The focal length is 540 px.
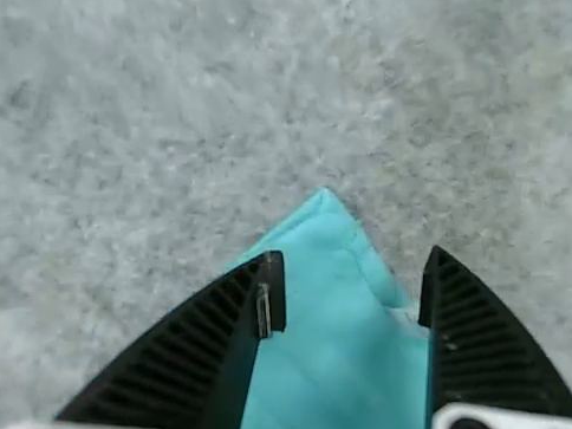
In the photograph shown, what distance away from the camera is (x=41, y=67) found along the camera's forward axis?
0.137m

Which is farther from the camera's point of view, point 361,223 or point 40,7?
point 361,223

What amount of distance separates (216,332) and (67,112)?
0.075 m

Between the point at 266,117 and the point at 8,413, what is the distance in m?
0.105

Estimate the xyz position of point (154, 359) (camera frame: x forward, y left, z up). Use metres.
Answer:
(0.097, 0.023, -0.025)

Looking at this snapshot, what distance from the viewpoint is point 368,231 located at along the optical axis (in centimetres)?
16.7

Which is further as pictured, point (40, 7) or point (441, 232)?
point (441, 232)

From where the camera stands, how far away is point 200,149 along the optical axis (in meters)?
0.151

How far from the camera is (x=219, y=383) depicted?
0.305ft

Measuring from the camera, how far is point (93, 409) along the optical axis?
0.281 feet

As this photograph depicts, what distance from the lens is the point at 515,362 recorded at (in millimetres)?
91

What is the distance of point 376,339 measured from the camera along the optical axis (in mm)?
162

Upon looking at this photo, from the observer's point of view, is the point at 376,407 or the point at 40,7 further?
the point at 376,407

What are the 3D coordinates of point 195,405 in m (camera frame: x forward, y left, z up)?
(0.087, 0.014, -0.030)

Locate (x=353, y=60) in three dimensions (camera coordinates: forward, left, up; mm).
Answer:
(156, -20, 45)

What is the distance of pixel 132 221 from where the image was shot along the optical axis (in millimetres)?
150

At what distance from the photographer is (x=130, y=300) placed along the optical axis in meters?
0.152

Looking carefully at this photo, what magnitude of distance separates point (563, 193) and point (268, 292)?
10.4 centimetres

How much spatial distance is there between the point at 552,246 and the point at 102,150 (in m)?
0.138

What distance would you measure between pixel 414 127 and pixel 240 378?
3.72 inches
